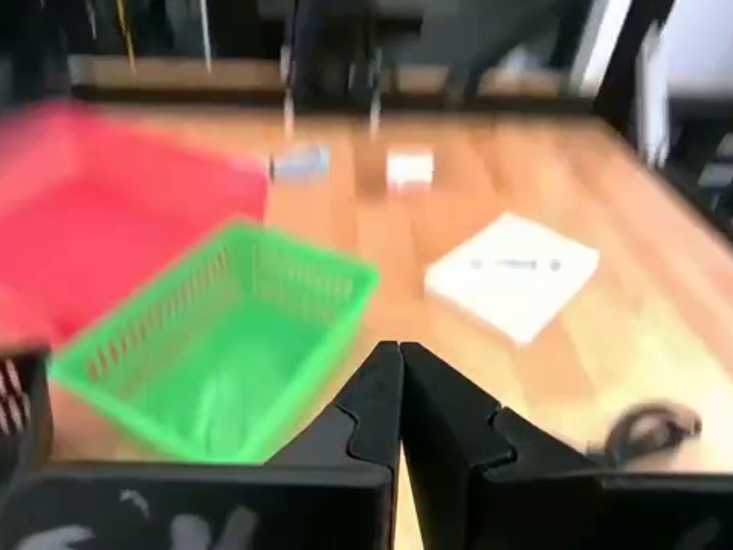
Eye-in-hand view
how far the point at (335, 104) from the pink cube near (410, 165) 18.7 cm
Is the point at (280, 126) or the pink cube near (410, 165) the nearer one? the pink cube near (410, 165)
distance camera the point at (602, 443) 28.5 cm
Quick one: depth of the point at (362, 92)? 61.8 cm
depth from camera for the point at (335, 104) 61.0 cm
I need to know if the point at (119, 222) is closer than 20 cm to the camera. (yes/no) no
